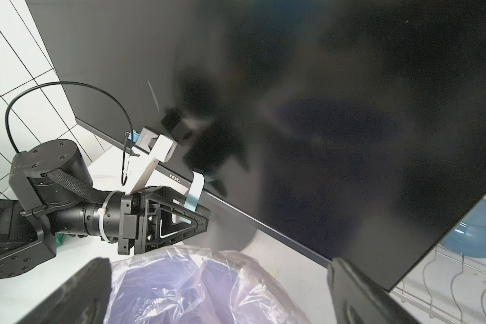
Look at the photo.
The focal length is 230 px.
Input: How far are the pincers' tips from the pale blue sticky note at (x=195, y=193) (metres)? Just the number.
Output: 0.239
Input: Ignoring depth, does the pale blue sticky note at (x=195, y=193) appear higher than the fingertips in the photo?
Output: yes
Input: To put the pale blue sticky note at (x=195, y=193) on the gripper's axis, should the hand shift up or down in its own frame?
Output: down
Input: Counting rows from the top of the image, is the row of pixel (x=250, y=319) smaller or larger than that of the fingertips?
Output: larger
